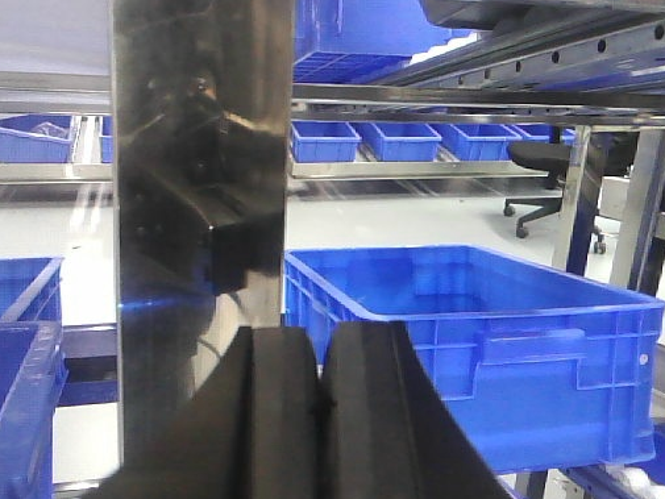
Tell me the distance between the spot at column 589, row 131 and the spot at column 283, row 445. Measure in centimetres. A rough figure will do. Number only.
97

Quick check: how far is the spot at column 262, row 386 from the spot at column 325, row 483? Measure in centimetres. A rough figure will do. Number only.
2

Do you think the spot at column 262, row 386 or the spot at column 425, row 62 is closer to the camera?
spot at column 262, row 386

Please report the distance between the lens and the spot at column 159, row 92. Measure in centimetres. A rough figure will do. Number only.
17

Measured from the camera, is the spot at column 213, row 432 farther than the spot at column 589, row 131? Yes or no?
No

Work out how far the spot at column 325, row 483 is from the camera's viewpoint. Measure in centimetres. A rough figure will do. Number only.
8

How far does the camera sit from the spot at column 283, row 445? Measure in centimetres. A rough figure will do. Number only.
9

